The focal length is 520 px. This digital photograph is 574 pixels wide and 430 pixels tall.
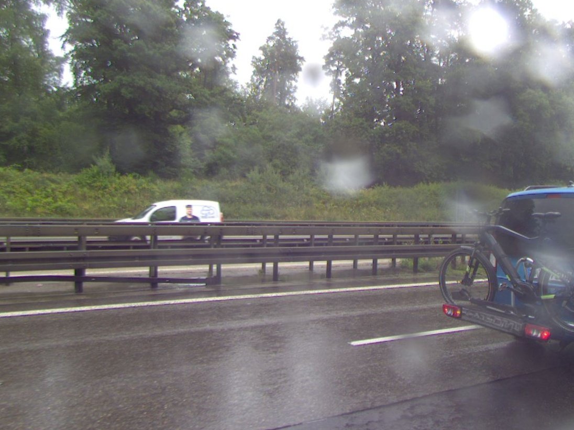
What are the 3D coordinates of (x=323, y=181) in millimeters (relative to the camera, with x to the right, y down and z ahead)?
(3251, -2780, 44406)

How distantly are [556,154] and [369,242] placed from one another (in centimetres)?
6059

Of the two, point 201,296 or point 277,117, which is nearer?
point 201,296

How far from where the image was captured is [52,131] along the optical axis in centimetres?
4020

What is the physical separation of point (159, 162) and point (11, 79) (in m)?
12.6

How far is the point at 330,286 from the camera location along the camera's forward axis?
9880mm

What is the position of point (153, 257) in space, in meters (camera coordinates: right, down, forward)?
(-2.46, 0.75, 9.77)

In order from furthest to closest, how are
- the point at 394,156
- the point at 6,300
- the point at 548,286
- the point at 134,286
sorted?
the point at 394,156 > the point at 134,286 > the point at 6,300 > the point at 548,286

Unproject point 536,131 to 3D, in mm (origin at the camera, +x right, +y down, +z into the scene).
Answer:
(31055, -10016, 62190)

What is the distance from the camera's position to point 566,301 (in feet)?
14.4

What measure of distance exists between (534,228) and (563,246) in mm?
444

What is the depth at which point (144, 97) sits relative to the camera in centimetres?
4137

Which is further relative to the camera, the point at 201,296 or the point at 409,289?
the point at 201,296

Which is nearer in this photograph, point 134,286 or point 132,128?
point 134,286

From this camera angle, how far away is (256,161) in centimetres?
5205

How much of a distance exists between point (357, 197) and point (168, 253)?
117 ft

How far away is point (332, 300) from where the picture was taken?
11.5 metres

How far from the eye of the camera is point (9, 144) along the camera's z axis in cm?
4232

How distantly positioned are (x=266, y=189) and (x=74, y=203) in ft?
45.7

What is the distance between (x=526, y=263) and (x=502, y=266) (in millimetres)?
419

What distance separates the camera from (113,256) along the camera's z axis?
9.42 m

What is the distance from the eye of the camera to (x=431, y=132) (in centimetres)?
5595

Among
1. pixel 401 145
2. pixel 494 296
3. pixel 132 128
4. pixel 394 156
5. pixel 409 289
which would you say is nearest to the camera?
pixel 494 296
